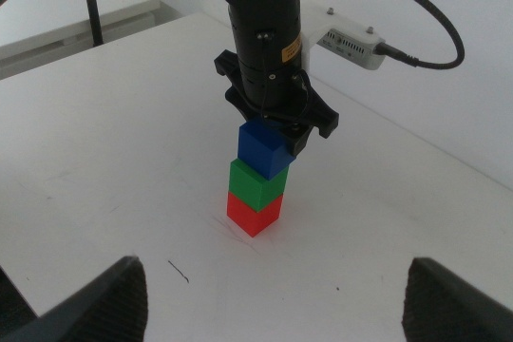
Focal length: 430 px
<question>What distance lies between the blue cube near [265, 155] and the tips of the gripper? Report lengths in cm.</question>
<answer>33.8 cm</answer>
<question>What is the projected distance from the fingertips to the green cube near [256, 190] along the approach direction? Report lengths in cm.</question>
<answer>35.5 cm</answer>
